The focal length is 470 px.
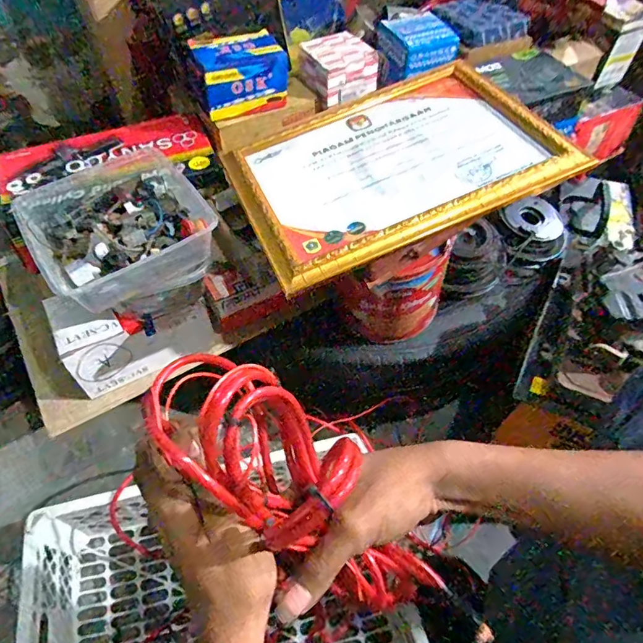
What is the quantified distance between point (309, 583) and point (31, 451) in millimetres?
674

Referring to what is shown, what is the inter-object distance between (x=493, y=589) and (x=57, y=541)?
0.549 metres

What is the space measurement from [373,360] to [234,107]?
389mm

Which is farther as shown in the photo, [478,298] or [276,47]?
[478,298]

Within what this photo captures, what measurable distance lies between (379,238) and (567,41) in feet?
1.889

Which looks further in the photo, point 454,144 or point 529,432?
point 529,432

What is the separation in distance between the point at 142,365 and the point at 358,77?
0.494m

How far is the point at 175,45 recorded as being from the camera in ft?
1.967

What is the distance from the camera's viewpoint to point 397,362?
67.1 cm

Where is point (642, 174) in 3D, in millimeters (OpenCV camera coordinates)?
(623, -287, 914)

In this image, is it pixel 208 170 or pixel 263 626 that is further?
pixel 208 170

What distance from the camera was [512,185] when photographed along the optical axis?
1.538 ft

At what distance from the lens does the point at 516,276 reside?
0.716 m

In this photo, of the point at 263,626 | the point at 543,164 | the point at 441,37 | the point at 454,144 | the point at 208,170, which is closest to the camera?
the point at 263,626

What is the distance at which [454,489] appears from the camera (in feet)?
1.042

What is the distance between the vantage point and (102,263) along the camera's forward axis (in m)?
0.480

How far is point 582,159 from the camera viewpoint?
48.3 cm

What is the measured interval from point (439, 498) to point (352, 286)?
373 mm

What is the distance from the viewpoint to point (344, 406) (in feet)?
2.245

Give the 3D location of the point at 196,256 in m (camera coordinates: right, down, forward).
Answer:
(-0.134, -0.070, 0.505)

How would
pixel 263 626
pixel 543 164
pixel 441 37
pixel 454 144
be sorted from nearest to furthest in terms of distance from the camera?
pixel 263 626 < pixel 543 164 < pixel 454 144 < pixel 441 37

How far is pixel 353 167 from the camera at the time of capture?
21.17 inches

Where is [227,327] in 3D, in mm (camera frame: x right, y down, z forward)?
(-129, 8, 648)
